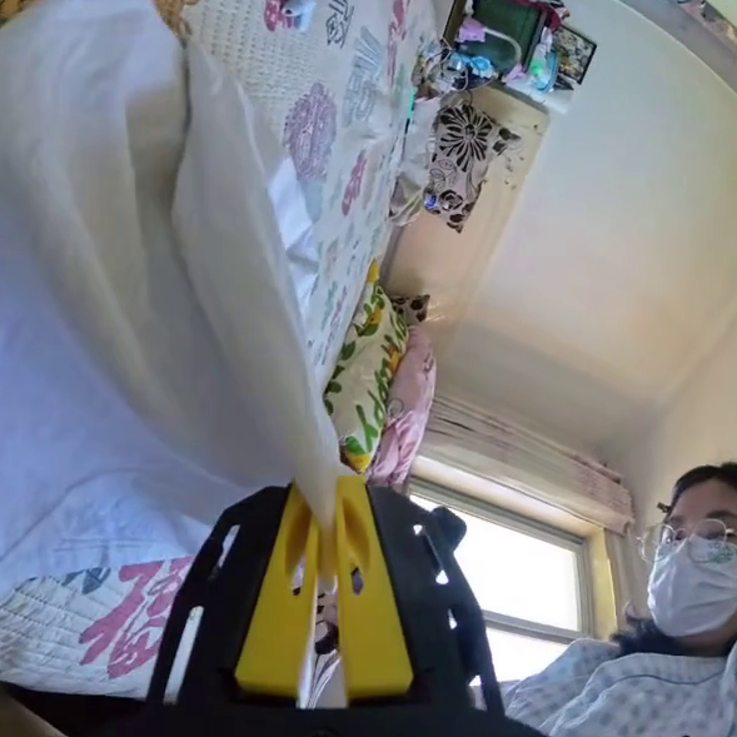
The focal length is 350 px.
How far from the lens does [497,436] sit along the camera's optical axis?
2192mm

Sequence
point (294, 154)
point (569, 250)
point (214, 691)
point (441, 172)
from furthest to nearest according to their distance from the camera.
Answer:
point (569, 250), point (441, 172), point (294, 154), point (214, 691)

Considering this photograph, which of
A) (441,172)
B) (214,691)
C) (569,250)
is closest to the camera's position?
(214,691)

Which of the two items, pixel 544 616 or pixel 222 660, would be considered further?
pixel 544 616

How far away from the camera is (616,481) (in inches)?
89.63

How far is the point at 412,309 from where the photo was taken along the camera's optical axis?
207.5 cm

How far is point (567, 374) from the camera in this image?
2378 millimetres

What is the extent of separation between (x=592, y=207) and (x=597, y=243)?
0.737ft

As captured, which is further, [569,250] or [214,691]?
[569,250]

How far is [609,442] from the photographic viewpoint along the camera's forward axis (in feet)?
8.383

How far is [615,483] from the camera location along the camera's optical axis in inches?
87.61

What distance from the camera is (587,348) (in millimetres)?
2254

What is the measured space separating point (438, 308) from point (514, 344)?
594 millimetres

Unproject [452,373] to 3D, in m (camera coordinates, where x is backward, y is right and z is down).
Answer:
(-2.528, 0.601, 0.021)

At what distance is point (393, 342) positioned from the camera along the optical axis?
5.481 feet

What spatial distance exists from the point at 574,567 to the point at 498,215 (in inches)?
89.80

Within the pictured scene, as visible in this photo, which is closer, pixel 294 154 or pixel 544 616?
pixel 294 154

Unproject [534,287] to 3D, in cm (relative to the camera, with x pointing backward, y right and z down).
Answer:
(-213.4, 104.1, -55.5)

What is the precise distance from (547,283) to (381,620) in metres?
2.410

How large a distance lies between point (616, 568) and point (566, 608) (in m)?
0.469

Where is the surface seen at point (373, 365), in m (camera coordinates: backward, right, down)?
(-1.471, 0.021, -0.012)

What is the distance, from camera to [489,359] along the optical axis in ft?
7.965

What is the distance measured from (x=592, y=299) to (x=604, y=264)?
0.809 ft
